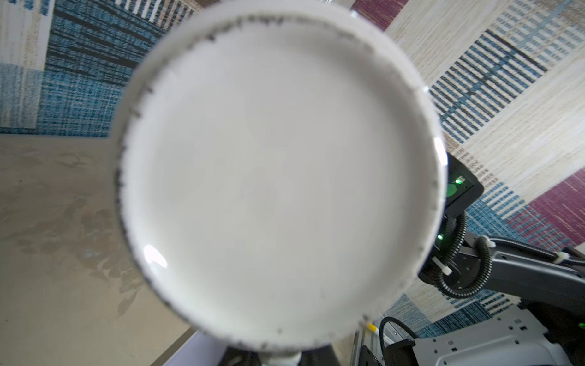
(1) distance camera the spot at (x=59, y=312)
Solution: 24.9 centimetres.
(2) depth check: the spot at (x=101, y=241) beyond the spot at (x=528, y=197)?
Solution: No.
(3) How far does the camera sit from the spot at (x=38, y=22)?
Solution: 29.3 centimetres.
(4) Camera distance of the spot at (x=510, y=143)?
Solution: 55.8 centimetres.
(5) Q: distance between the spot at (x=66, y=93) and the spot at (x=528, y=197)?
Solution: 105.0 centimetres.
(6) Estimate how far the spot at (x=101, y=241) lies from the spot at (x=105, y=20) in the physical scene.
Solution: 35.2 centimetres.
